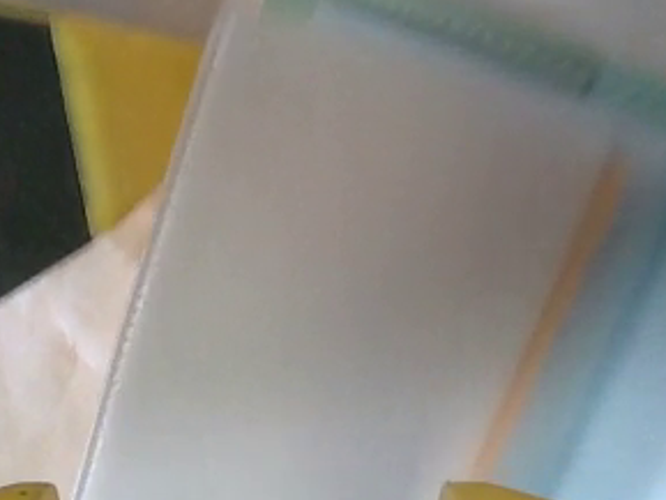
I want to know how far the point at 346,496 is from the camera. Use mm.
Estimated at 159 mm.
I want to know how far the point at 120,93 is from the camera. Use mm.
Estimated at 145 mm.
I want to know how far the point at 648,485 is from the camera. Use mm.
Estimated at 127 mm.
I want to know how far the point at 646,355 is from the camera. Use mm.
Estimated at 126 mm.
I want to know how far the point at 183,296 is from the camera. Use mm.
Estimated at 178 mm.
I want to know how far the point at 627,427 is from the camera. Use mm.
Estimated at 128 mm.
